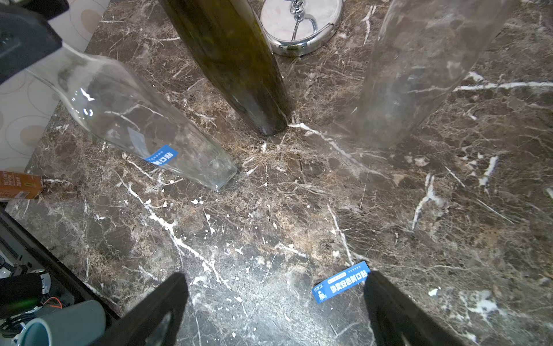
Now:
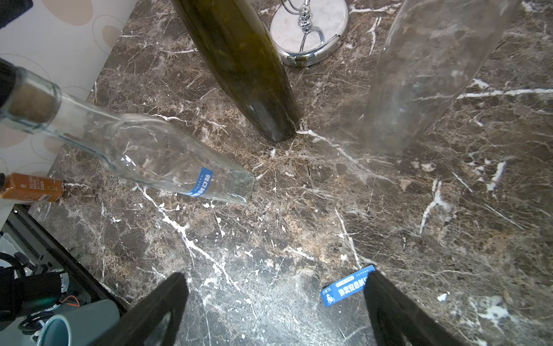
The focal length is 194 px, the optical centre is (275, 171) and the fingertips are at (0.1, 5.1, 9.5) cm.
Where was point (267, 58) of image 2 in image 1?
[256, 46]
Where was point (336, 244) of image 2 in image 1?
[328, 240]
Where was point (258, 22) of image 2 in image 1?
[246, 7]
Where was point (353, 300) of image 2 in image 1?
[345, 296]
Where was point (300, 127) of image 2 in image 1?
[292, 120]
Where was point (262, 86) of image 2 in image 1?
[251, 76]
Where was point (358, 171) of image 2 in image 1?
[351, 166]
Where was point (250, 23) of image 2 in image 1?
[237, 8]
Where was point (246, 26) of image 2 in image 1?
[233, 12]
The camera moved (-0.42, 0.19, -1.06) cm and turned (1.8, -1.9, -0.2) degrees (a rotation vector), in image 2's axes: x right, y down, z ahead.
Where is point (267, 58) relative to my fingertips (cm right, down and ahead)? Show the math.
Match in image 1: (256, 46)
Lens distortion: small
Without the rotation = (256, 46) rotated by (-1.8, 1.9, 0.2) degrees = (263, 55)
Parallax in x = 263 - 267 = -4 px, too small to triangulate
Estimated depth ≈ 18.9 cm
Right of the camera ≈ -0.8 cm
Down from the camera ≈ -10.4 cm
Offset = (right, down, depth) - fingertips = (-0.8, -10.4, 18.9) - (0.1, 5.1, 9.5) = (-0.9, -15.5, 9.4) cm
Between the fingers? no
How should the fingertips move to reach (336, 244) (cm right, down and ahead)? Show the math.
Match in image 1: (328, 240)
Lens distortion: small
Without the rotation = (328, 240) rotated by (-1.8, 1.9, 0.2) degrees = (335, 248)
Parallax in y = 248 - 244 = 4 px, too small to triangulate
Estimated depth ≈ 27.2 cm
Right of the camera ≈ 8.6 cm
Down from the camera ≈ 9.5 cm
Offset = (right, down, depth) - fingertips = (8.6, 9.5, 27.2) - (0.1, 5.1, 9.5) = (8.5, 4.4, 17.7) cm
Between the fingers? no
